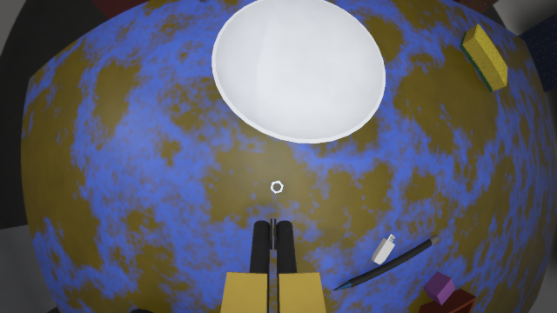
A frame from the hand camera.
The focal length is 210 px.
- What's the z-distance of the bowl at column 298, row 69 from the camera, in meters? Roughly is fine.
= 0.18
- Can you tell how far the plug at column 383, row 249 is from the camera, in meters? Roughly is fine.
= 0.17
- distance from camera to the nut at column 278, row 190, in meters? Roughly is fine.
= 0.17
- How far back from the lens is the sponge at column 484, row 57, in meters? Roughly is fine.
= 0.18
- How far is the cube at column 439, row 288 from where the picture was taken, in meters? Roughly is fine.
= 0.15
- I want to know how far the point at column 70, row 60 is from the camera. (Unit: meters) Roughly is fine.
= 0.17
